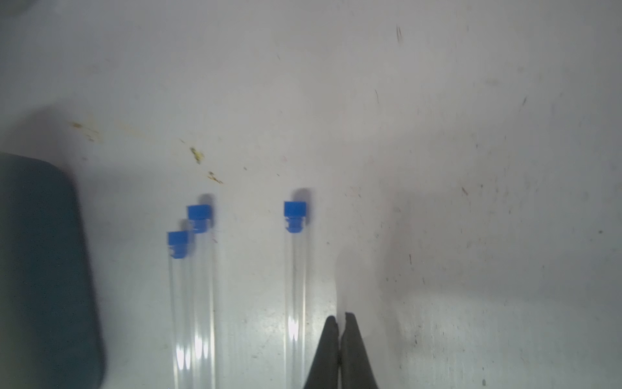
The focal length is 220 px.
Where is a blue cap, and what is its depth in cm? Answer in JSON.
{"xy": [178, 237], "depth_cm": 16.4}
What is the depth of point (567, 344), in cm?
11.8
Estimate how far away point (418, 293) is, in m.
0.134
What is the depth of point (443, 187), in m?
0.132
